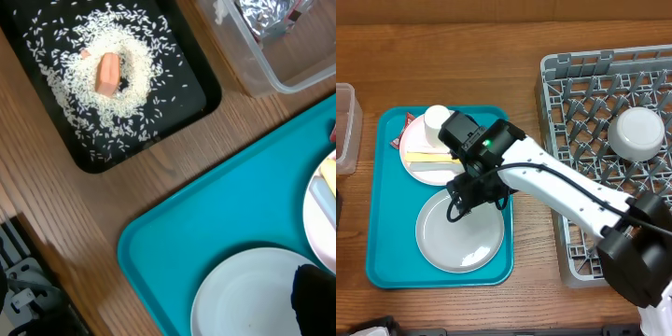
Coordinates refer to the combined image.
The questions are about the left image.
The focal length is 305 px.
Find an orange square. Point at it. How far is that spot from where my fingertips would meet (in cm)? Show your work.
Where the fingertips would meet: at (147, 276), depth ≈ 9.5 cm
Orange square: at (106, 72), depth ≈ 33.5 cm
Forward = object depth - fingertip depth = 33.5 - 9.5 = 24.0 cm
Right of the fingertips ≈ -4.7 cm
Down from the fingertips ≈ -14.1 cm
Distance = √(forward² + right² + down²) = √(24.0² + (-4.7)² + (-14.1)²) = 28.2 cm
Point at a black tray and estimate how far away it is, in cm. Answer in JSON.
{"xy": [176, 84], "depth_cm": 37.6}
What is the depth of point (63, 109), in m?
0.38
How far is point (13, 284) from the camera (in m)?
0.37
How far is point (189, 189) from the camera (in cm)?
37.4
